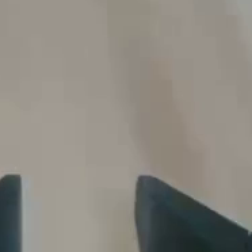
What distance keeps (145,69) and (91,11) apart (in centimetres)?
6.3

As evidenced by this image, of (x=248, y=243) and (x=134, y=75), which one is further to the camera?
(x=134, y=75)

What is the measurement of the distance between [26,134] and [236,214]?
0.519 feet

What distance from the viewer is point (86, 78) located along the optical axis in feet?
1.049

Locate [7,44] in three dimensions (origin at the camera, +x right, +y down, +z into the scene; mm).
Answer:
(-84, -58, 302)

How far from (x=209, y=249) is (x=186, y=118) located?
10.80 inches

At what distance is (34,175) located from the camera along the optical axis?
271mm

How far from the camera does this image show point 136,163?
0.309 m

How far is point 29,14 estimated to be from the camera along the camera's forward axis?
32.1 centimetres

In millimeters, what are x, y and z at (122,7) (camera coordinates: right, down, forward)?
(-4, -97, 364)

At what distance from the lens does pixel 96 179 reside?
0.952 feet

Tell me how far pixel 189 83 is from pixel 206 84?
0.016 m

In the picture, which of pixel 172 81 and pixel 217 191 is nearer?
pixel 217 191

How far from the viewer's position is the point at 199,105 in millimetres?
356

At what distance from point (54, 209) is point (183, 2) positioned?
225 mm

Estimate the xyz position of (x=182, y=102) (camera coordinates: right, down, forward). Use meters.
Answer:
(0.041, -0.018, 0.350)

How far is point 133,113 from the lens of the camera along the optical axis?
325mm

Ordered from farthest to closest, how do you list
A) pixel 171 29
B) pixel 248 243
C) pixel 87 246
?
pixel 171 29 → pixel 87 246 → pixel 248 243

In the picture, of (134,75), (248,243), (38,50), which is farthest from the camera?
(134,75)

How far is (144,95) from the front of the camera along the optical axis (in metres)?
0.336

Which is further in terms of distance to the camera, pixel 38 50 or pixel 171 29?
pixel 171 29

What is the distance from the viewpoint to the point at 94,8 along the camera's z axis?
1.153ft
